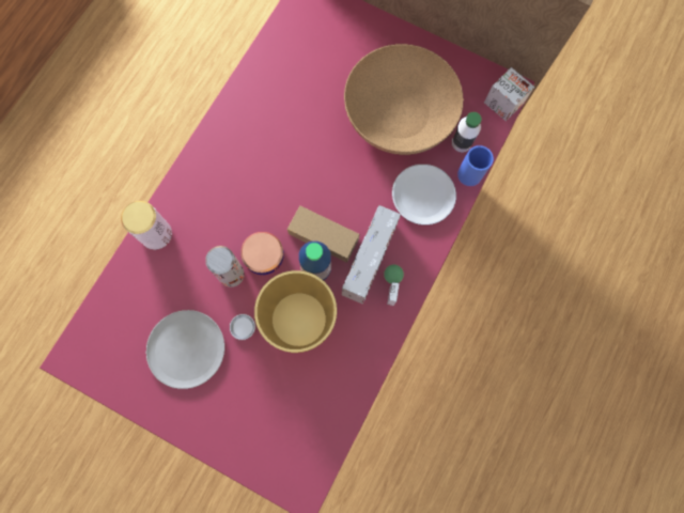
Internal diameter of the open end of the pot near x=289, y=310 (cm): 14.1cm
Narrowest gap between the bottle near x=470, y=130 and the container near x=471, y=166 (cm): 2.7cm
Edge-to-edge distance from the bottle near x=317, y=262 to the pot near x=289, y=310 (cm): 0.8cm
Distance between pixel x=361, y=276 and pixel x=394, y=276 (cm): 7.8cm
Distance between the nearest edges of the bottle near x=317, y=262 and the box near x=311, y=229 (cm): 0.8cm
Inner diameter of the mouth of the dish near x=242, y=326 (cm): 4.8cm
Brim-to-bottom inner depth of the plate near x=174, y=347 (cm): 0.9cm
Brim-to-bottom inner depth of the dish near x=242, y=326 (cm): 0.9cm
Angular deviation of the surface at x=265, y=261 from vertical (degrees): 90 degrees
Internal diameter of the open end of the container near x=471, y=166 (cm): 4.7cm
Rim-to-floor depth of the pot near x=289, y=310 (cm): 11.5cm
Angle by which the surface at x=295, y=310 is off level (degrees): 0 degrees
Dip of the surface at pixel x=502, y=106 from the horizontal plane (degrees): 90 degrees
